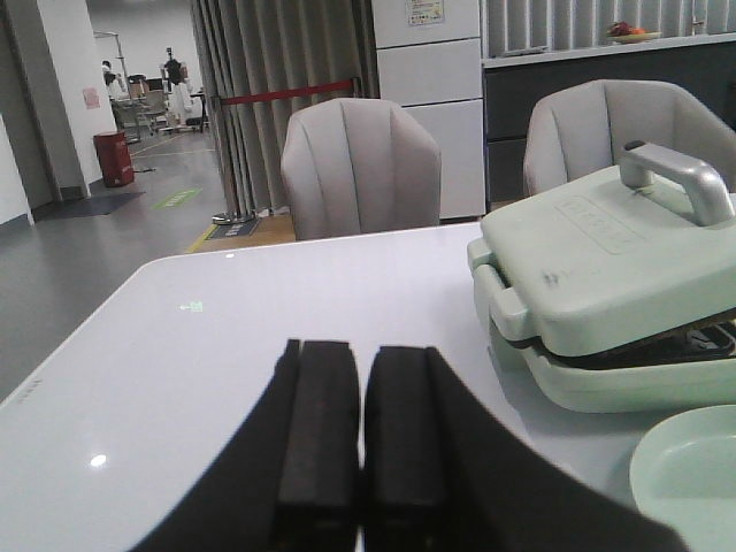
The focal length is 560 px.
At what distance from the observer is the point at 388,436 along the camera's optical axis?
87 millimetres

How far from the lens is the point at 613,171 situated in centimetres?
55.2

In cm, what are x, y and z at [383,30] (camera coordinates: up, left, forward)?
(121.9, -8.0, 314.2)

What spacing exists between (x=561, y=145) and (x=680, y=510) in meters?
1.127

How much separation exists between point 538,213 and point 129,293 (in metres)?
0.549

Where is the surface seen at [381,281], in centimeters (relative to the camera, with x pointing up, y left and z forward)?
(-4.0, -1.6, 72.4)

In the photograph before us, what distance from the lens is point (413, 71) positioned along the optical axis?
10.484 feet

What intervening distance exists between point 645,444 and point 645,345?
0.068m

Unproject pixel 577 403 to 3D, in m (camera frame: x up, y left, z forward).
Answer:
(-0.103, -0.141, 0.383)

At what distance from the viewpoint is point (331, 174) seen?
1730 millimetres

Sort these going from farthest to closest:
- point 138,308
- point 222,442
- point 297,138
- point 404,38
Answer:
point 404,38, point 297,138, point 138,308, point 222,442

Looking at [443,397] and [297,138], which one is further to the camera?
[297,138]

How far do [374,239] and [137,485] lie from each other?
0.551 meters

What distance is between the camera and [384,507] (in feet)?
0.248

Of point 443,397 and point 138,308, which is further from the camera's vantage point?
point 138,308

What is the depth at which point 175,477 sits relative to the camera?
1.336 feet

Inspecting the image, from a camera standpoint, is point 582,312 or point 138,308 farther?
point 138,308

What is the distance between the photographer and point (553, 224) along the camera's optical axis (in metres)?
0.496

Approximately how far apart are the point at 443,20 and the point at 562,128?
1996 mm

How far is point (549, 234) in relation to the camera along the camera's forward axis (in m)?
0.483

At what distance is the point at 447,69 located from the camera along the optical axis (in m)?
3.171

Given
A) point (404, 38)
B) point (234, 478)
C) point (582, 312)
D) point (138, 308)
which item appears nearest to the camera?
point (234, 478)

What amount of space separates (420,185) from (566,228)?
1253 millimetres
